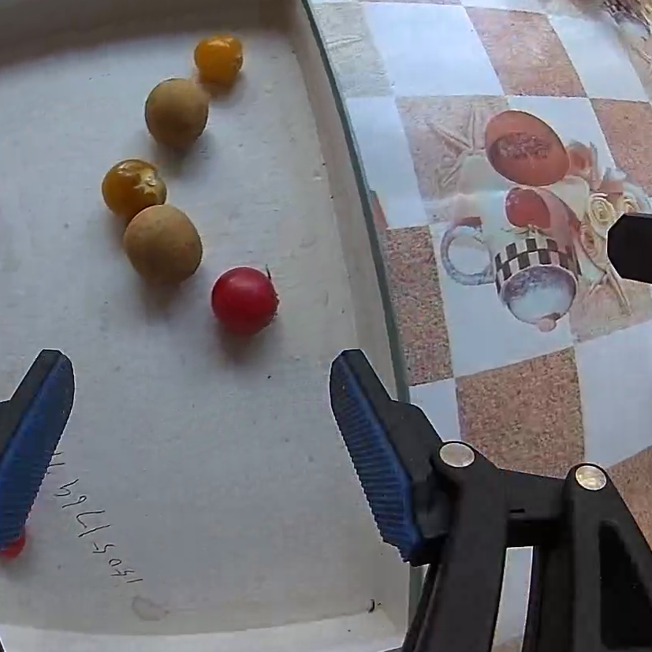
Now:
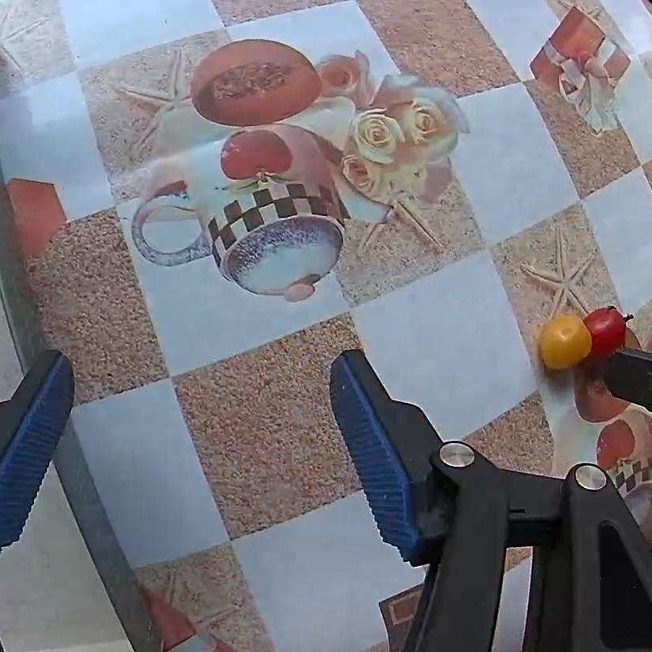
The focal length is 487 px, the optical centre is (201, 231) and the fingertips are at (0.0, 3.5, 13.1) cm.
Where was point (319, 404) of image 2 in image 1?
[546, 416]
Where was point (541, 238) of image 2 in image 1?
out of view
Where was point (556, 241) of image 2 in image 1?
out of view
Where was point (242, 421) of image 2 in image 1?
[496, 421]
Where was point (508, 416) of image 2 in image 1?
[648, 451]
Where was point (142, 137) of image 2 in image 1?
[449, 172]
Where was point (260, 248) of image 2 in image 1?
[526, 285]
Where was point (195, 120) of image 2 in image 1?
[487, 168]
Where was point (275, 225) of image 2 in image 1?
[537, 269]
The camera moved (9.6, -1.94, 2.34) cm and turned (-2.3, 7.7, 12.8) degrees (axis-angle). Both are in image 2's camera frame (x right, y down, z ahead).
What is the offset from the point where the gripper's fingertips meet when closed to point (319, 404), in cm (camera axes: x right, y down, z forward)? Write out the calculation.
Match in image 1: (546, 416)
Lens distortion: too large to triangulate
Depth by eye: about 15.5 cm
Right of the camera: about 4.0 cm
Down from the camera: about 5.9 cm
From the fingertips = (right, down, depth) - fingertips = (4.0, 5.9, 15.5) - (0.0, 3.5, 13.1) = (4.0, 2.4, 2.4) cm
Is that point where the fingertips would close? no
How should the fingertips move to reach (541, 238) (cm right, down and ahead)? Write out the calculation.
Match in image 1: out of view, so can't triangulate
Depth by eye: about 17.0 cm
Right of the camera: about 14.4 cm
Down from the camera: about 0.3 cm
From the fingertips = (right, down, depth) - fingertips = (14.4, 0.3, 17.0) - (0.0, 3.5, 13.1) = (14.4, -3.2, 3.9) cm
Is that point where the fingertips would close? no
